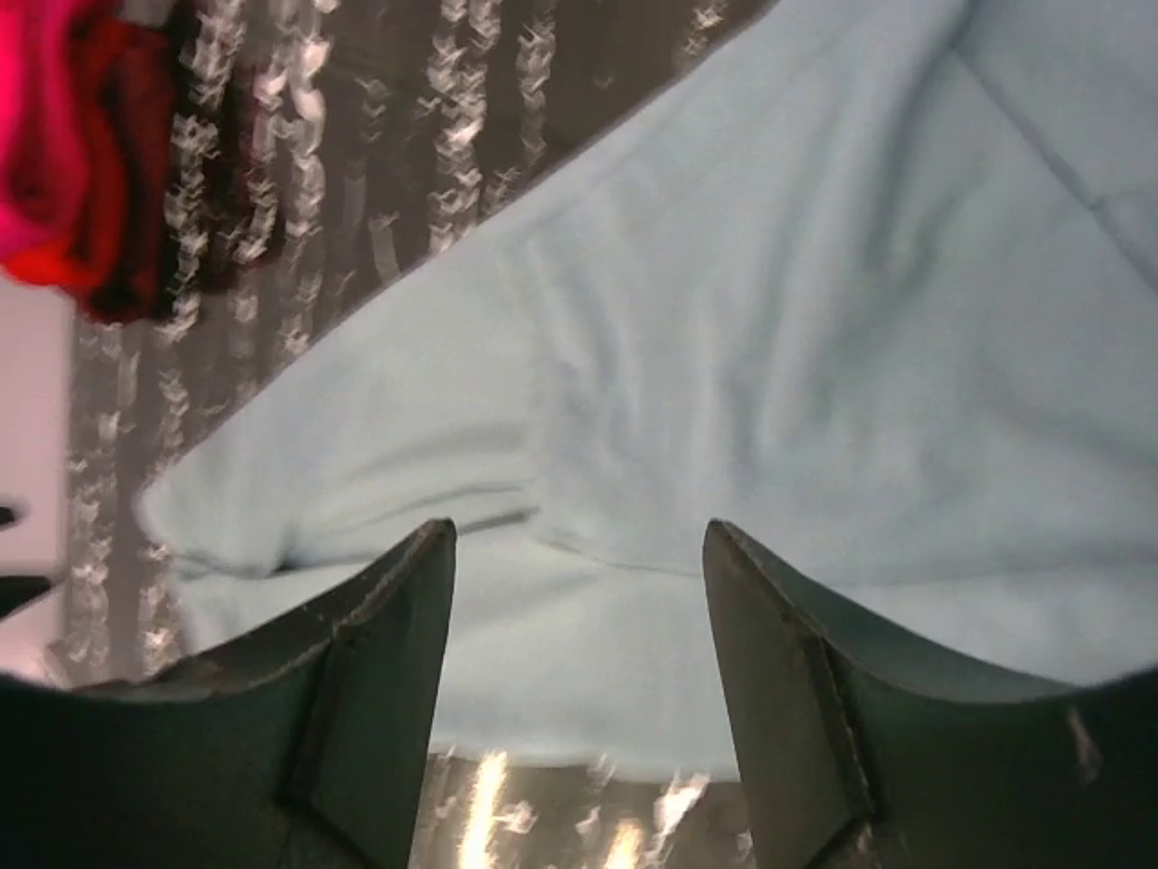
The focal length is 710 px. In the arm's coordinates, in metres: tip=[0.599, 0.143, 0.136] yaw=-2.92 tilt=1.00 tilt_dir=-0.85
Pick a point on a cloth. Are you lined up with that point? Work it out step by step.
Cloth: at (835, 306)
Where the gripper would land, going straight down: (788, 487)
Error right in the image ≈ 0.017 m
Error up in the image ≈ 0.060 m
Image right, in the arm's axes = (cos(yaw), sin(yaw)) = (cos(-2.92), sin(-2.92)) = (-0.976, -0.220)
Image up, in the arm's axes = (-sin(yaw), cos(yaw)) = (0.220, -0.976)
Move = error right · image right + error up · image up = 0.017 · (-0.976, -0.220) + 0.060 · (0.220, -0.976) = (-0.003, -0.062) m
New position = tip + move = (0.599, 0.143) + (-0.003, -0.062) = (0.596, 0.081) m
Length of the move = √((-0.003)² + (-0.062)²) = 0.062 m
Lined up (within 0.02 m)? 0.062 ≥ 0.02, so no
